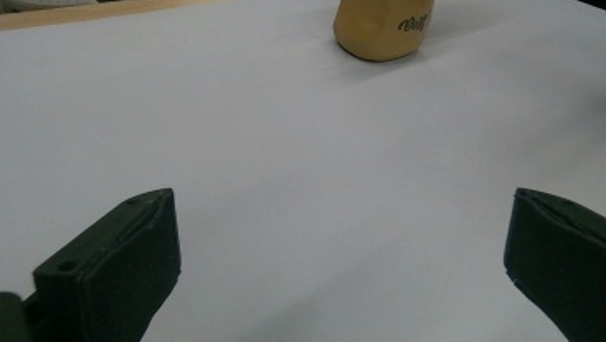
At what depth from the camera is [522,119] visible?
10.66 inches

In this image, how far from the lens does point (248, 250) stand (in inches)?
6.60

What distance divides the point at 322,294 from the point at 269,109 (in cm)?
14.0

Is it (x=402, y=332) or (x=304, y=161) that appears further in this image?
(x=304, y=161)

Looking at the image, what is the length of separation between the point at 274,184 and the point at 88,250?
0.459 ft

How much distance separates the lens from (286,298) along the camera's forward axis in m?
0.152

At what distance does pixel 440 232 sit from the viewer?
0.610 feet

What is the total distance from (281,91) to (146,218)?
20.6cm

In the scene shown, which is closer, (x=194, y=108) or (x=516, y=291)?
(x=516, y=291)

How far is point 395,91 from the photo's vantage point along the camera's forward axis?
11.21 inches

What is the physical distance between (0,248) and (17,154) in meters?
0.067

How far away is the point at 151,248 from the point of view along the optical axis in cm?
7.6

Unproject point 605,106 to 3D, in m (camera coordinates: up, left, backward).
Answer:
(0.053, -0.251, -0.297)

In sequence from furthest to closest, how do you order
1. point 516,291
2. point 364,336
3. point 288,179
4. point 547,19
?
point 547,19, point 288,179, point 516,291, point 364,336

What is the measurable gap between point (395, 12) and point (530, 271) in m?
0.255

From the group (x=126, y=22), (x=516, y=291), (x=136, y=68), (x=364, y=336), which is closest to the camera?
(x=364, y=336)

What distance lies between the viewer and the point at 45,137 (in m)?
0.211

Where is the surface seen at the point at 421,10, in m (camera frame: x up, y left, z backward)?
(0.131, -0.097, -0.296)

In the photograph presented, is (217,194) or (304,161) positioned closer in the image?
(217,194)

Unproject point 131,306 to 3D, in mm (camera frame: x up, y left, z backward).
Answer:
(-26, 34, -69)

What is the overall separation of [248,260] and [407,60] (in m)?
0.246

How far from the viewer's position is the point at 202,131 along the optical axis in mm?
229

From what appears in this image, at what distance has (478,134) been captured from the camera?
252 millimetres
